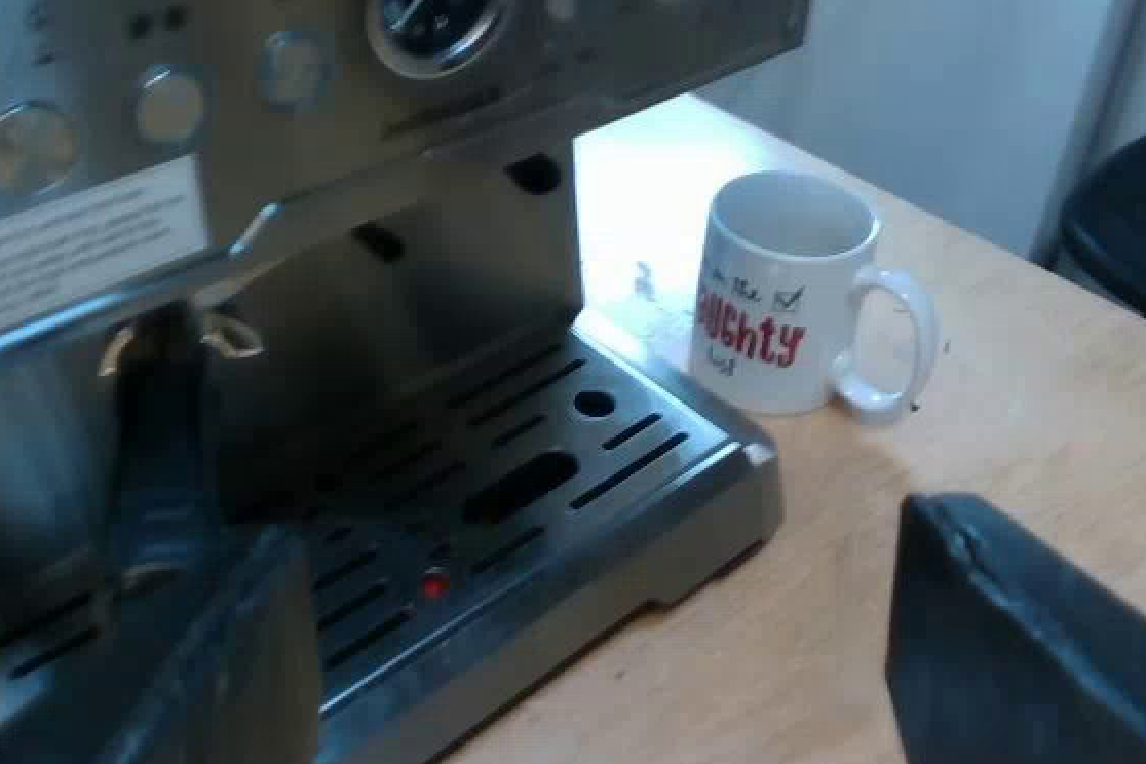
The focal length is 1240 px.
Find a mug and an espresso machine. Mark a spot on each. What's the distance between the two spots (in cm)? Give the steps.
Mug: pixel (779, 304), depth ≈ 56.7 cm
Espresso machine: pixel (200, 70), depth ≈ 26.5 cm
Difference across the image ≈ 18.0 cm
Depth difference = 56.7 - 26.5 = 30.2 cm
Straight-line distance = √(difference across the image² + depth difference²) = √(18.0² + 30.2²) = 35.2 cm
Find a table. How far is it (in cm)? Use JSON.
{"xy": [1060, 417], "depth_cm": 62.1}
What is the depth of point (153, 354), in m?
0.314
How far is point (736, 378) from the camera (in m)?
0.606
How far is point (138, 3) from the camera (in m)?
0.249
